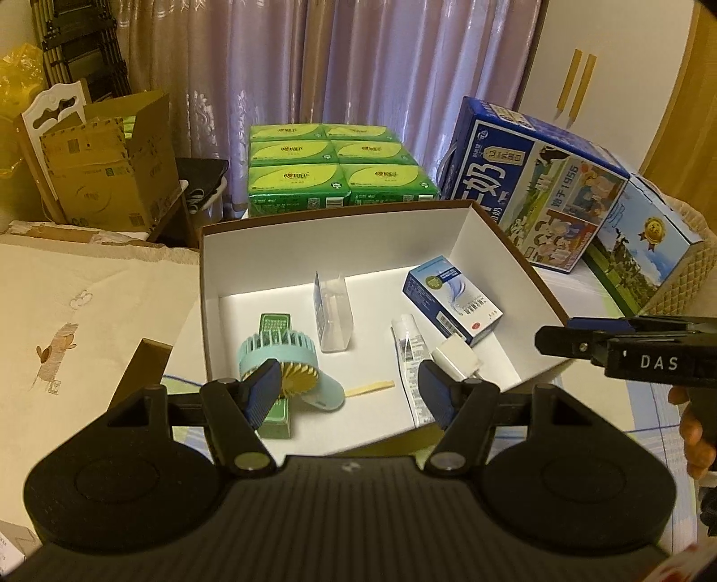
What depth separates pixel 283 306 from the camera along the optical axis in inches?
15.98

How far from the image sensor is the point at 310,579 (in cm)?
3.5

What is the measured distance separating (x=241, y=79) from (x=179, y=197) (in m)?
0.57

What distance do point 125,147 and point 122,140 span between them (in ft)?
0.07

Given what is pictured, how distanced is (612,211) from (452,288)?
390 millimetres

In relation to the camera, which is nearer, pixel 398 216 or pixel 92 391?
pixel 398 216

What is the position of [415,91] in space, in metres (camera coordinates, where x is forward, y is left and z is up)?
(1.154, -0.240, 0.795)

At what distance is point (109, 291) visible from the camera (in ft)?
2.31

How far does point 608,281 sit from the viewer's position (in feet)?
1.70

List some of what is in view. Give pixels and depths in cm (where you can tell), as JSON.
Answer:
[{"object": "charger", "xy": [455, 358], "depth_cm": 36.3}, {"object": "green carton", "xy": [274, 326]}, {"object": "white tube", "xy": [410, 353], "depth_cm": 36.5}, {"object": "clear case", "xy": [334, 313]}, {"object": "blue medicine box", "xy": [450, 300], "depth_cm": 39.8}, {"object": "mint fan", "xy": [287, 363]}]

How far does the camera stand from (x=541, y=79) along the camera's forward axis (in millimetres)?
892

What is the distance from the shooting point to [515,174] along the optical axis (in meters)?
0.41

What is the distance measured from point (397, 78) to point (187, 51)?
915 millimetres

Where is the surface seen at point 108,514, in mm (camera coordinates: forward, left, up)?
(38, 45, -41)

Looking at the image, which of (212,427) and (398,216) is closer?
(212,427)

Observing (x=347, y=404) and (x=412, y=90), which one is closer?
(x=347, y=404)

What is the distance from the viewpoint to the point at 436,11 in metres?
0.88

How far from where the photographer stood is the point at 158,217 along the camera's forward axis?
0.97 meters
